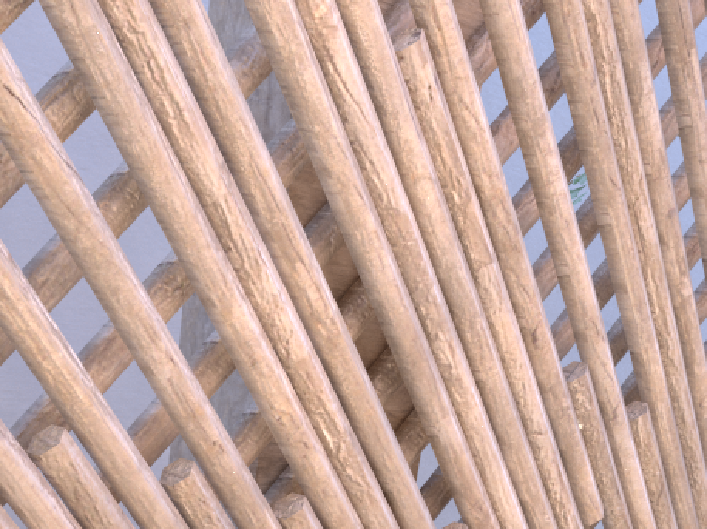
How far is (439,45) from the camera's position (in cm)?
129

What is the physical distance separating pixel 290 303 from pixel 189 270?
0.10 m

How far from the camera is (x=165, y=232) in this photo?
3.62ft

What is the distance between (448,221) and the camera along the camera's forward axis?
4.31ft

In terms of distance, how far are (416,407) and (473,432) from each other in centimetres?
8

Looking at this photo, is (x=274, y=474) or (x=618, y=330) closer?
(x=274, y=474)

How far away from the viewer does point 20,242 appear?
271 cm

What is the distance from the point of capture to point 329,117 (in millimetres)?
1193

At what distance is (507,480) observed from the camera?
56.0 inches

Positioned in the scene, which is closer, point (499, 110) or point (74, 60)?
point (74, 60)

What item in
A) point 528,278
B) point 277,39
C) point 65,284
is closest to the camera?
point 65,284

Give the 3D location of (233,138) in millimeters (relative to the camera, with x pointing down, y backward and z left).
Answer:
(-87, -1129, 92)

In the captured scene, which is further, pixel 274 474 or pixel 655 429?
pixel 655 429

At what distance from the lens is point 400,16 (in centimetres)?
134

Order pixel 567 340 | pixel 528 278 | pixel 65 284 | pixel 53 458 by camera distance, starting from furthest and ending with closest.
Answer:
1. pixel 567 340
2. pixel 528 278
3. pixel 65 284
4. pixel 53 458

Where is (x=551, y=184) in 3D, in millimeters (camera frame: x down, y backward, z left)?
(-70, -1424, -194)

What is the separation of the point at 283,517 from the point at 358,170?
0.29 m

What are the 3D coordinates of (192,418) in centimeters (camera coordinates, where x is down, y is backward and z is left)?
(11, -111, 13)

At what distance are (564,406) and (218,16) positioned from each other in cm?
50

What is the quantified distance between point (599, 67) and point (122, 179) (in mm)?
549

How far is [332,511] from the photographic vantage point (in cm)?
124

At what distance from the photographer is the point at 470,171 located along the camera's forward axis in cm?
135

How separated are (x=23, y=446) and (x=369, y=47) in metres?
0.43
